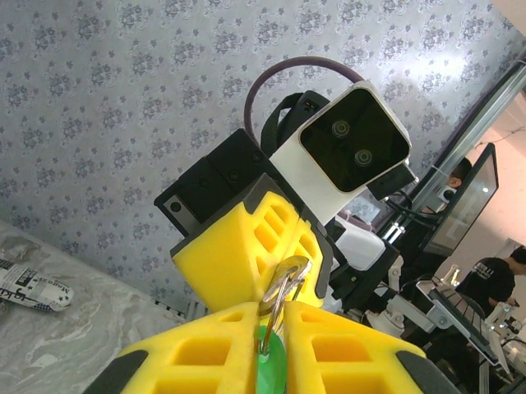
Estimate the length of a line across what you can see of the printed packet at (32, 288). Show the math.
Actual size ≈ 5.7 cm
Edge pixels: (27, 306), (38, 272)
Size in the image = √((38 - 27)² + (306 - 272)²) = 36 px
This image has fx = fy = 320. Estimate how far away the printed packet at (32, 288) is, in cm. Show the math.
Distance from the camera = focal length × actual size / size in the image = 320 × 5.7 / 36 = 50.7 cm
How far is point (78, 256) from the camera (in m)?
0.758
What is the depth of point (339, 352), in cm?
7.2
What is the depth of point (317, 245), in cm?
15.3
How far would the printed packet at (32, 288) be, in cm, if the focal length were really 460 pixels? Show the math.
Distance from the camera = focal length × actual size / size in the image = 460 × 5.7 / 36 = 72.8 cm
